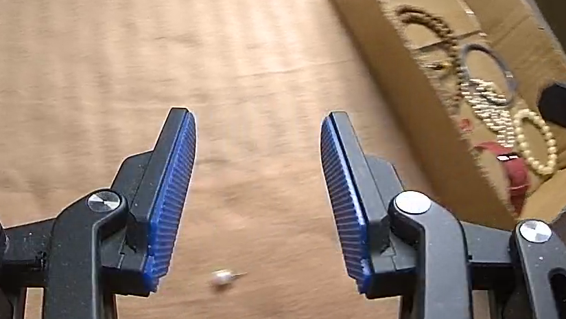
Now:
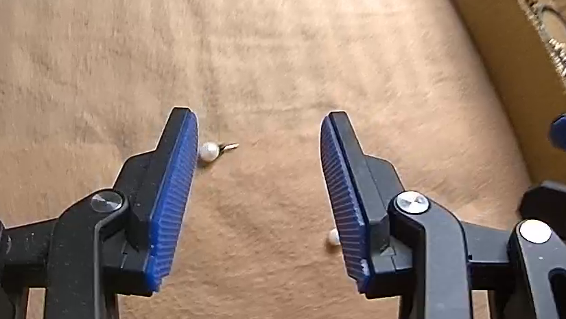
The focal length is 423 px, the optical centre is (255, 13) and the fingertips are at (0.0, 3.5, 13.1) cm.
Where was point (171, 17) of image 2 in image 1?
[79, 86]
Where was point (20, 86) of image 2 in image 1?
out of view
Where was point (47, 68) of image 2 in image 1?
out of view
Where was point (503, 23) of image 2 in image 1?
[401, 72]
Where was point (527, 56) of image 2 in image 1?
[424, 103]
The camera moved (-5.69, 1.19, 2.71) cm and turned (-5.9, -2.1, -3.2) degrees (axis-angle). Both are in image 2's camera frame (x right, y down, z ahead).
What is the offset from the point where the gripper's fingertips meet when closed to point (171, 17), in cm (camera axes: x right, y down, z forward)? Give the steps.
In image 1: (79, 86)
Lens distortion: too large to triangulate
Depth by eye ~ 22.5 cm
Right of the camera = (x - centre x) * depth / focal length = (171 - 255) * 22.5 / 423 = -4.5 cm
Down from the camera = (y - centre y) * depth / focal length = (17 - 13) * 22.5 / 423 = 0.2 cm
From the fingertips = (right, down, depth) - fingertips = (-4.5, 0.2, 22.5) - (0.0, 3.5, 13.1) = (-4.5, -3.3, 9.4) cm
Would the fingertips close on that exact spot? no
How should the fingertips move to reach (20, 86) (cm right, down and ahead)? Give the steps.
In image 1: out of view, so can't triangulate
Depth by eye ~ 17.9 cm
Right of the camera ~ -11.3 cm
Down from the camera ~ 3.5 cm
From the fingertips = (right, down, depth) - fingertips = (-11.3, 3.5, 17.9) - (0.0, 3.5, 13.1) = (-11.3, 0.0, 4.8) cm
Would the fingertips close on that exact spot? no
